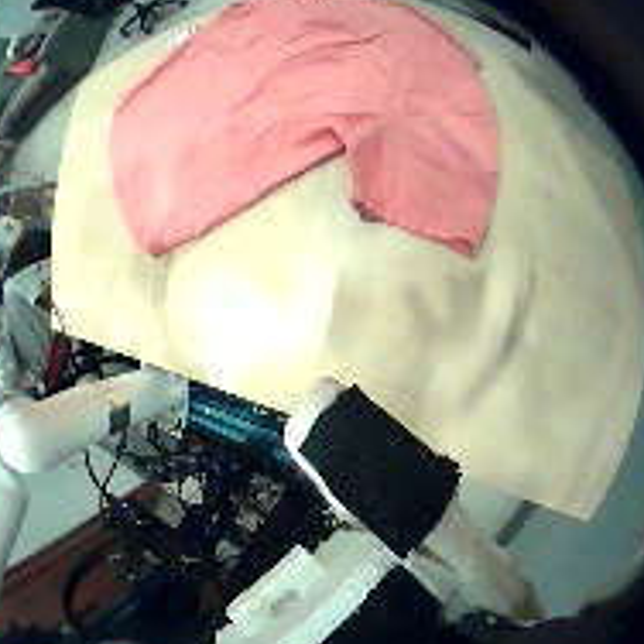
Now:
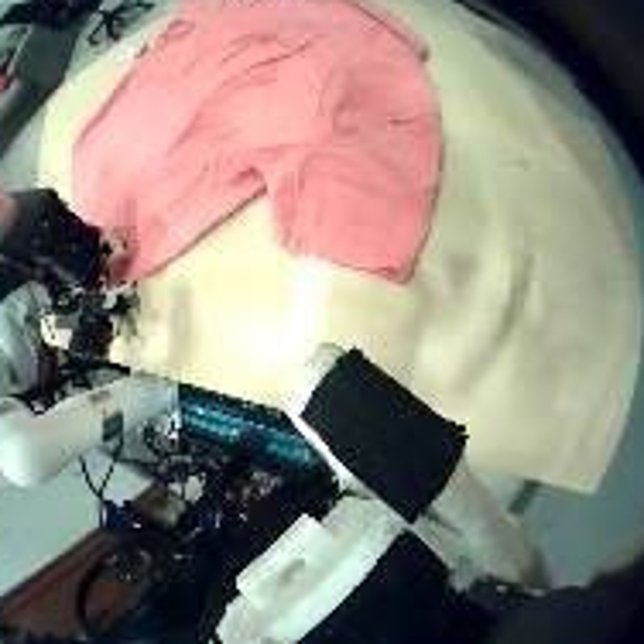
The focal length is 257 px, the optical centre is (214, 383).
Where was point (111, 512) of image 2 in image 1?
[115, 509]
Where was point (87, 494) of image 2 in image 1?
[86, 484]
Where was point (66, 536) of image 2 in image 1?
[57, 526]
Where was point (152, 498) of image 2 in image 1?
[147, 494]
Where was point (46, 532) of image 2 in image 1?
[37, 520]
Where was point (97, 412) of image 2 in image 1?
[104, 403]
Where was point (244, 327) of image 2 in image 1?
[263, 329]
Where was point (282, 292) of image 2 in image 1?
[305, 297]
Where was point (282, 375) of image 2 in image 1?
[297, 381]
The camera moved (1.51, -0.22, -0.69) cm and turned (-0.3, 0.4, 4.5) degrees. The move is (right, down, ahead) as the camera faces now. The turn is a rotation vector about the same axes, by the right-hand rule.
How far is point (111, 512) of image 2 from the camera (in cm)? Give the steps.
Match in image 1: (115, 509)
Lens distortion: too large to triangulate
Depth by eye ≈ 26.5 cm
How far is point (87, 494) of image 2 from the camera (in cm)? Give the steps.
Match in image 1: (86, 484)
Lens distortion: too large to triangulate
Depth by eye ≈ 168.9 cm
